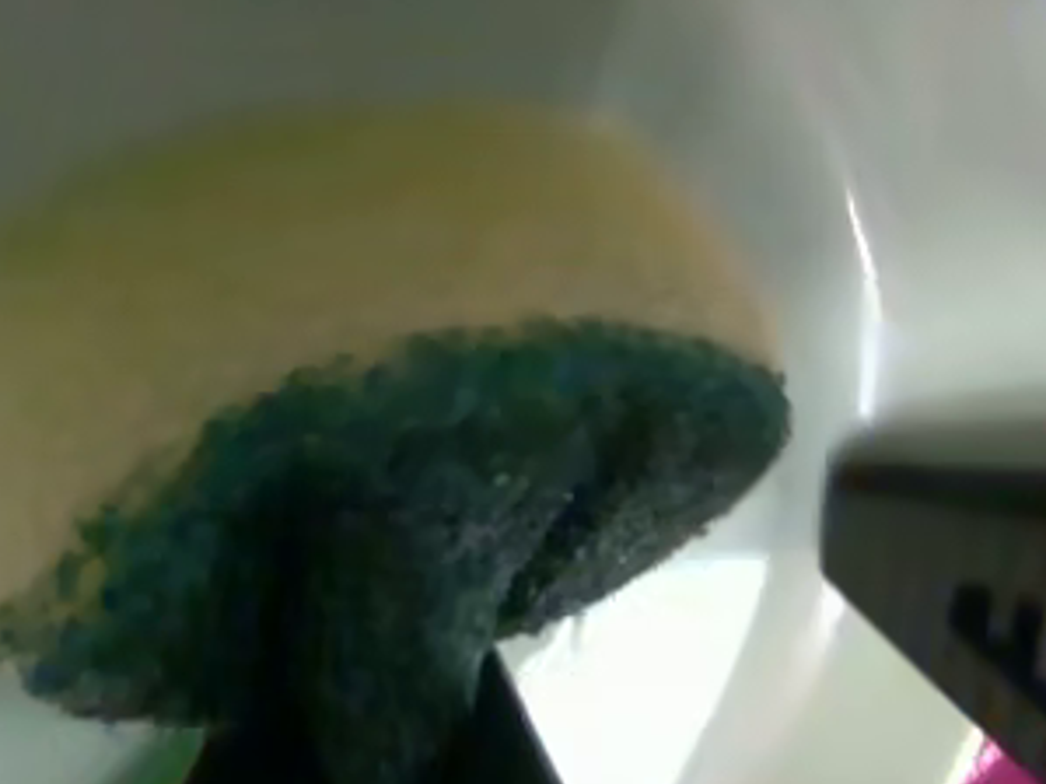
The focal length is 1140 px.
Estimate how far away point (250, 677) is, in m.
0.08
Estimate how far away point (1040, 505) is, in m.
0.10
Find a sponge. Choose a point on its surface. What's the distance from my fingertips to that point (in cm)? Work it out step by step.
Where the fingertips would meet: at (370, 643), depth ≈ 9.5 cm
Sponge: at (327, 397), depth ≈ 7.5 cm
Forward = object depth − fingertip depth = 7.5 − 9.5 = -2.0 cm
Right of the fingertips ≈ -0.3 cm
Down from the fingertips ≈ -2.3 cm
Distance = √(forward² + right² + down²) = √((-2.0)² + (-0.3)² + (-2.3)²) = 3.1 cm
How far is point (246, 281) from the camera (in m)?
0.08
